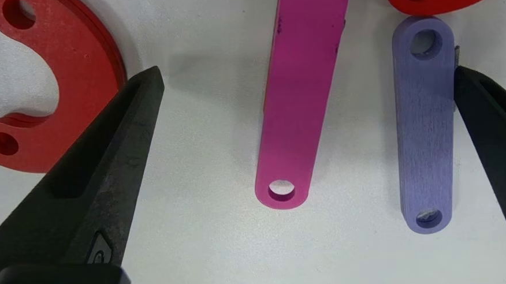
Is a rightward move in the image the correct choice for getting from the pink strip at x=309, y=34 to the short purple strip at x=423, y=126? yes
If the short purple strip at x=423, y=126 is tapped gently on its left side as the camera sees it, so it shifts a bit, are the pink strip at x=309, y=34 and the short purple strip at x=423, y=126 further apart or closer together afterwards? further apart
